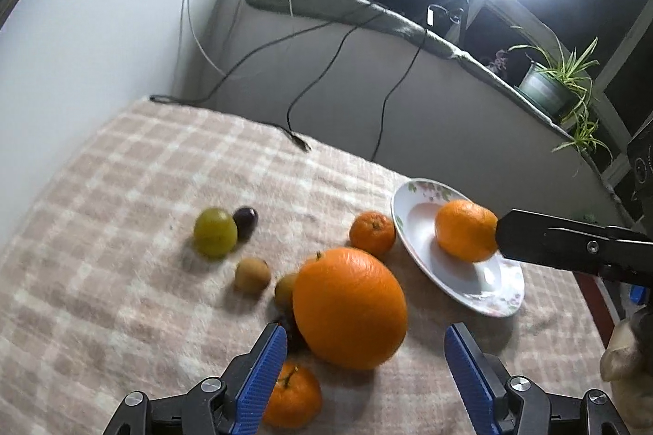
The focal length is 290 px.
Prompt: From the camera's view, would pushing the large orange seen at (x=349, y=301) on its right side make it slide toward the green fruit seen at (x=214, y=232)?
(A) no
(B) yes
Response: B

Prompt: If you stood facing the lens, would the large orange seen at (x=349, y=301) be on your right compared to the green fruit seen at (x=214, y=232)?
(A) yes
(B) no
Response: B

